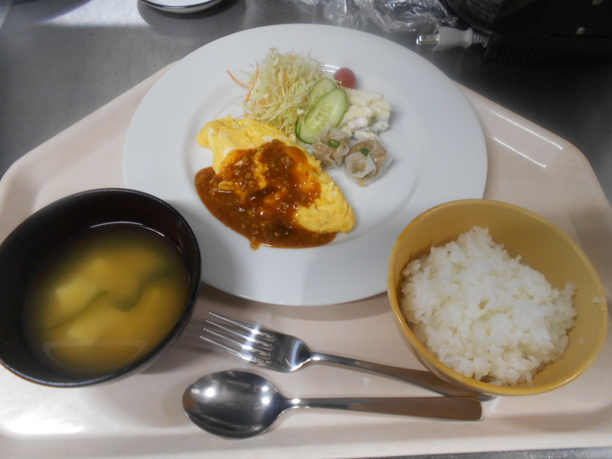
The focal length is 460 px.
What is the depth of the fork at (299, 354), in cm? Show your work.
Endpoints: (205, 321), (491, 398)
Physical size ≈ 18.1 cm
Size in the image = √((491 - 205)² + (398 - 321)²) = 296 px
Depth = focal length · physical size / size in the image = 460 · 18.1 / 296 = 28.1 cm
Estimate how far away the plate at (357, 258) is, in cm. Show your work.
Endpoints: (124, 165), (487, 165)
Physical size ≈ 28.8 cm
Size in the image = 487 - 124 = 363 px
Depth = focal length · physical size / size in the image = 460 · 28.8 / 363 = 36.5 cm
